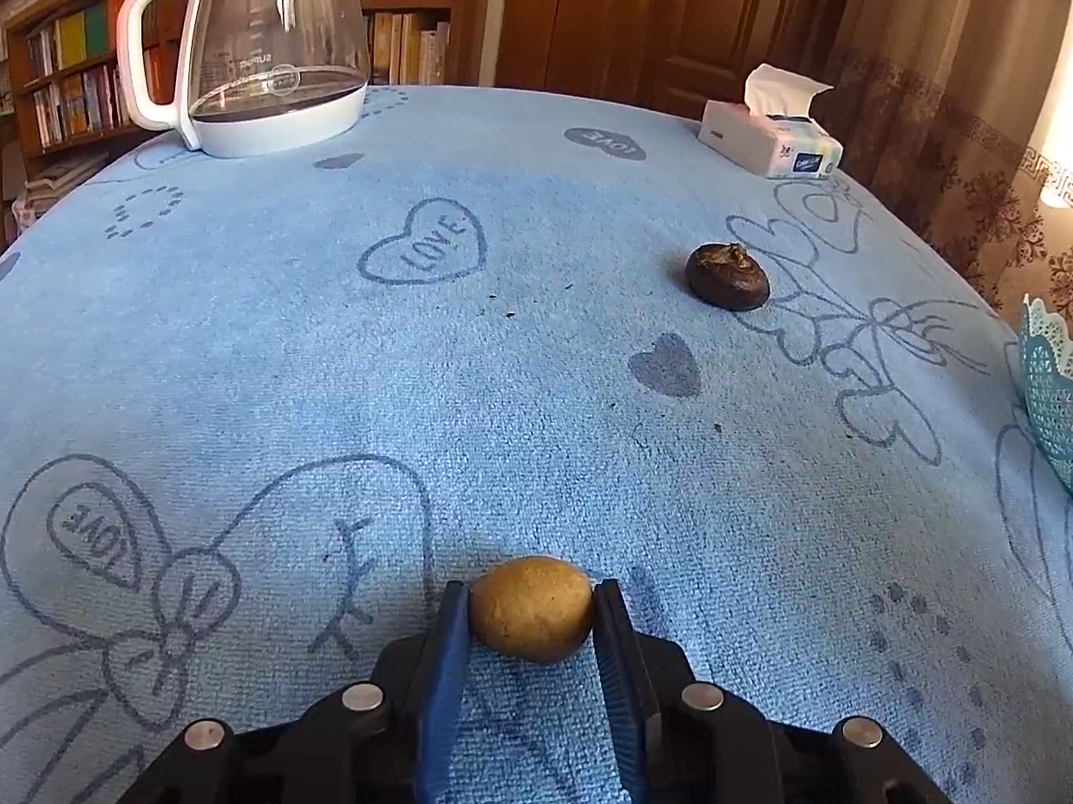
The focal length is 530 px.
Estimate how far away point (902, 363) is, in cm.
24.0
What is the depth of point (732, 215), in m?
0.314
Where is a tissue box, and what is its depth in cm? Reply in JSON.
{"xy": [770, 147], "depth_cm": 37.8}
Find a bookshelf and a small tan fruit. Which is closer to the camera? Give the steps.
Bookshelf: at (461, 6), depth ≈ 84.8 cm
Small tan fruit: at (529, 609), depth ≈ 11.0 cm
Depths: 11.0 < 84.8
Answer: small tan fruit
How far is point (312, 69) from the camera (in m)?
0.285
